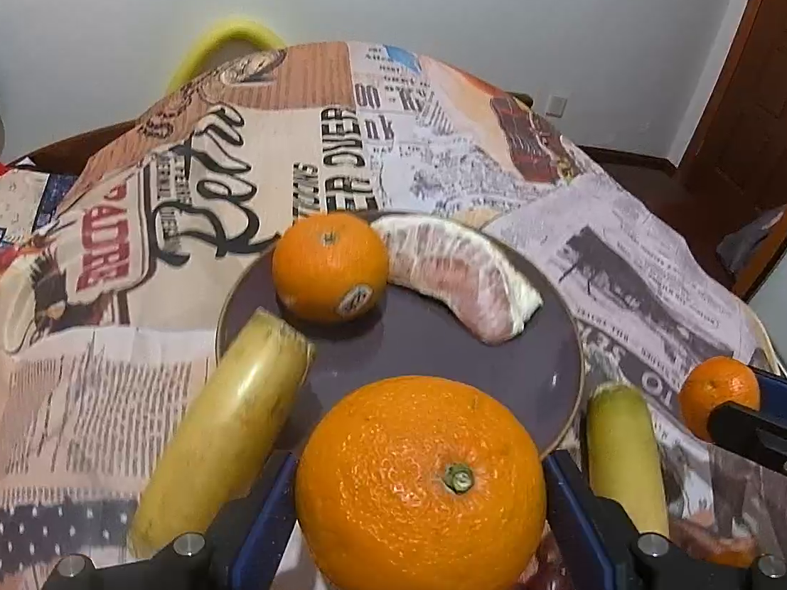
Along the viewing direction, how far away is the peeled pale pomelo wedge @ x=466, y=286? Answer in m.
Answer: 0.250 m.
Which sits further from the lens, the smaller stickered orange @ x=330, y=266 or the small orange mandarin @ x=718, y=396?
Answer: The smaller stickered orange.
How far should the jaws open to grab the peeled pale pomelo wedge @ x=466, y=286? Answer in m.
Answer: 0.049 m.
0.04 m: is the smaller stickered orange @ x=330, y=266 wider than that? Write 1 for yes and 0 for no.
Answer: 1
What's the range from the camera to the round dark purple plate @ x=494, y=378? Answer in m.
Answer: 0.230 m.
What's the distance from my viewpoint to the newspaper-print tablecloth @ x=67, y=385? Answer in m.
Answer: 0.168 m.
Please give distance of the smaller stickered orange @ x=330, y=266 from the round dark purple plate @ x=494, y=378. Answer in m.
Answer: 0.102 m.
